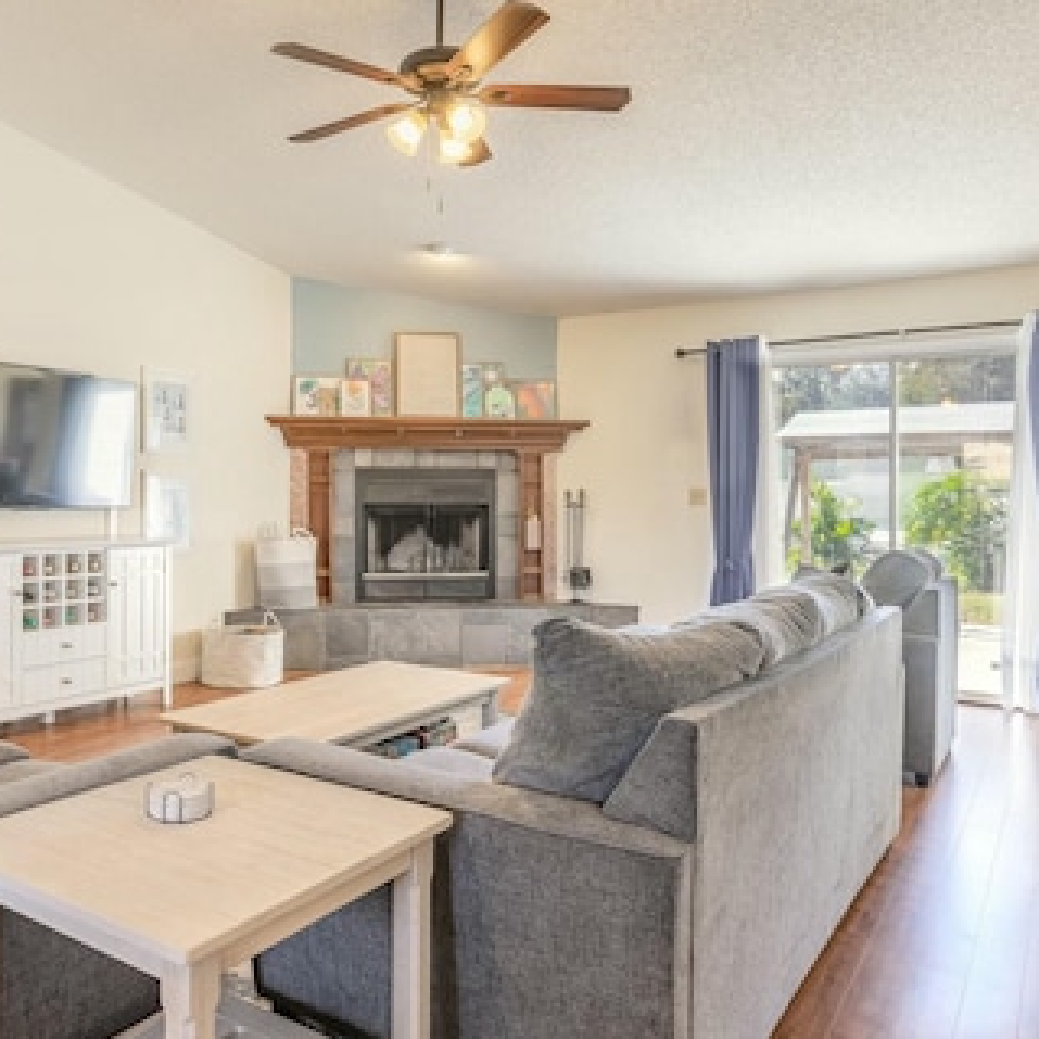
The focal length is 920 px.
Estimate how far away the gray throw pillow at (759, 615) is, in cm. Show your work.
Edges: (697, 622), (818, 586)
Actual size ≈ 28.6 cm
Apparent size = √((818 − 697)² + (622 − 586)²) = 126 px
Depth = focal length × actual size ÷ apparent size = 920 × 28.6 ÷ 126 = 208.8 cm
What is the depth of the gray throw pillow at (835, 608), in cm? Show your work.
Edges: (804, 569), (847, 628)
Actual size ≈ 20.2 cm
Apparent size = √((847 − 804)² + (628 − 569)²) = 73 px
Depth = focal length × actual size ÷ apparent size = 920 × 20.2 ÷ 73 = 254.6 cm
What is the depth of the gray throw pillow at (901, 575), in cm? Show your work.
Edges: (871, 599), (928, 551)
Actual size ≈ 29.3 cm
Apparent size = √((928 − 871)² + (599 − 551)²) = 75 px
Depth = focal length × actual size ÷ apparent size = 920 × 29.3 ÷ 75 = 359.4 cm
